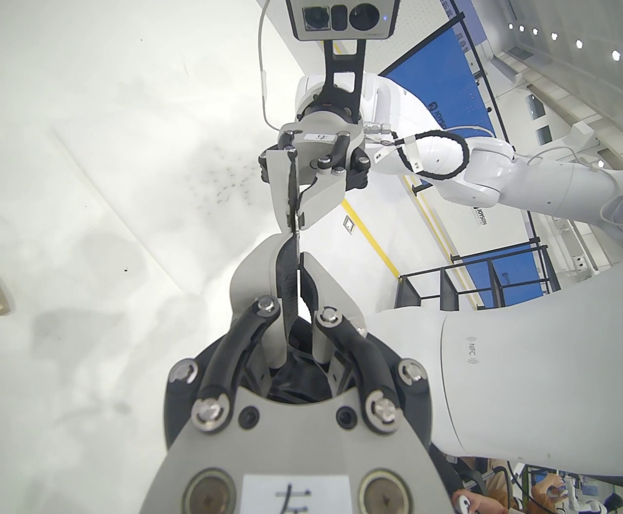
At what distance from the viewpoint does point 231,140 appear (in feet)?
1.137

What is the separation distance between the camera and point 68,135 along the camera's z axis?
0.665 ft

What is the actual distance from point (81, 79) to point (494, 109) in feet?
10.940

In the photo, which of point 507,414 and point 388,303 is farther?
point 388,303

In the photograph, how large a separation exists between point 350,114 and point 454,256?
4.220 meters

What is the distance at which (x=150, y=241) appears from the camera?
239 mm

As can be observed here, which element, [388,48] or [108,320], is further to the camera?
[388,48]

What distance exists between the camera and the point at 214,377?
0.219 ft

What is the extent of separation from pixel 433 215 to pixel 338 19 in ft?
12.406

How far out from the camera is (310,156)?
190 mm

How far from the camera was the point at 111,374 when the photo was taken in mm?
193

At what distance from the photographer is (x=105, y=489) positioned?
0.554 feet

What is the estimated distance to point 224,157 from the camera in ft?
1.080

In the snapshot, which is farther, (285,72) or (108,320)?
(285,72)

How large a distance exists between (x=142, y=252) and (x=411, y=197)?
3.671 m

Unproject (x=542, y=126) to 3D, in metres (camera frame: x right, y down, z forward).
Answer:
(3.927, -2.127, 3.437)

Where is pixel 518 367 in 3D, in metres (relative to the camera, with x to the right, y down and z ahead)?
(0.265, 0.136, 0.267)
